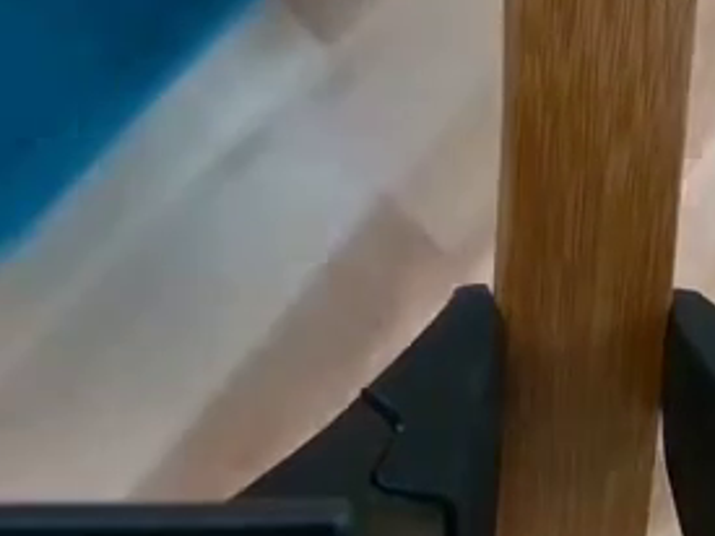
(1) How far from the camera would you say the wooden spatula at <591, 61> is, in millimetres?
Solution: 90 mm from the camera.
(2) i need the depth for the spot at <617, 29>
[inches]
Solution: Depth: 3.5 in.
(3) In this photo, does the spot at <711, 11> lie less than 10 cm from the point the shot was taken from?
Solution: No.
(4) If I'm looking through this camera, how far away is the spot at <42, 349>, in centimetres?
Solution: 24.5 cm.
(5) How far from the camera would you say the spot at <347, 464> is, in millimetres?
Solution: Roughly 66 mm.
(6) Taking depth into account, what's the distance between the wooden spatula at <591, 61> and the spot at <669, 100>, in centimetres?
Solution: Roughly 1.0 cm.
